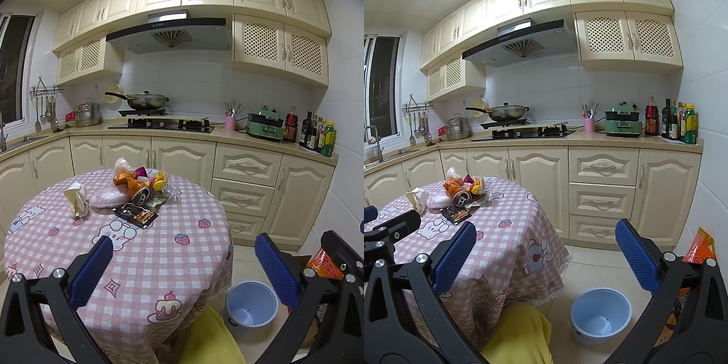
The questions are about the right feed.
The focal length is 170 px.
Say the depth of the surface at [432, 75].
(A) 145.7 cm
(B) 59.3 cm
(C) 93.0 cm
A
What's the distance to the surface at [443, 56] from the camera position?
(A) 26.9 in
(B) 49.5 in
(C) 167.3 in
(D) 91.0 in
B
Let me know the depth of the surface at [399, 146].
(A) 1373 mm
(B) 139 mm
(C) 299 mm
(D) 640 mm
A
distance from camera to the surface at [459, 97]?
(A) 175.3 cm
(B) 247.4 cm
A
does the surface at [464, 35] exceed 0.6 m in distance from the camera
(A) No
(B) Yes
B
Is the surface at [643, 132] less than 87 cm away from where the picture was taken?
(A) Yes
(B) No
B
